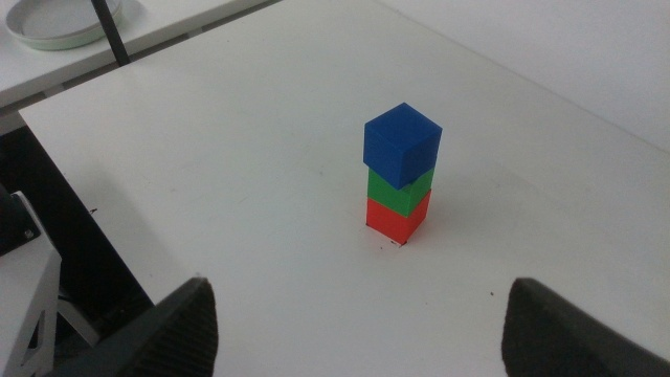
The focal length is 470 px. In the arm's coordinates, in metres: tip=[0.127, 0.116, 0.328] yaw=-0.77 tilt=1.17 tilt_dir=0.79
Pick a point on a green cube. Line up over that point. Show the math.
Green cube: at (401, 199)
Spot straight below the gripper: below the picture
Error right in the picture ≈ 0.063 m
Error up in the picture ≈ 0.270 m
Picture right, in the arm's axes = (cos(yaw), sin(yaw)) = (cos(-0.77), sin(-0.77)) = (0.718, -0.696)
Picture up, in the arm's axes = (-sin(yaw), cos(yaw)) = (0.696, 0.718)
Move = error right × picture right + error up × picture up = 0.063 × (0.718, -0.696) + 0.270 × (0.696, 0.718) = (0.233, 0.150) m
Goal = tip + move = (0.127, 0.116) + (0.233, 0.150) = (0.360, 0.266) m
Distance to move = √(0.233² + 0.150²) = 0.277 m
Already lined up (within 0.02 m)? 0.277 ≥ 0.02, so no
